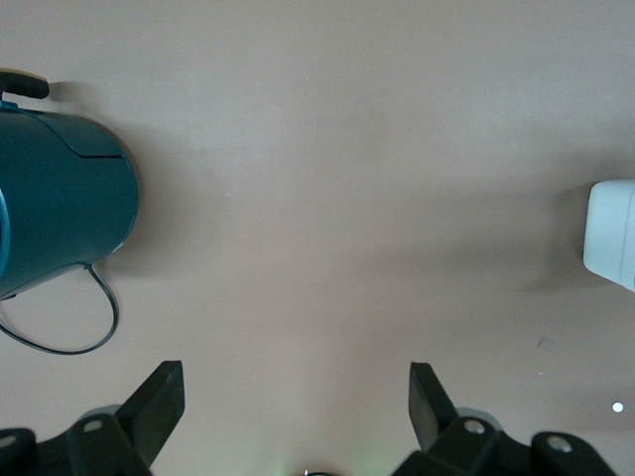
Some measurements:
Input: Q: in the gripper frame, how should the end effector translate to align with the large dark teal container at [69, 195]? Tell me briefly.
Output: 28.5 centimeters to the left and 9.2 centimeters up.
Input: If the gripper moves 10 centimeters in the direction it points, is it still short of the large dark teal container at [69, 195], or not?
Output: Yes
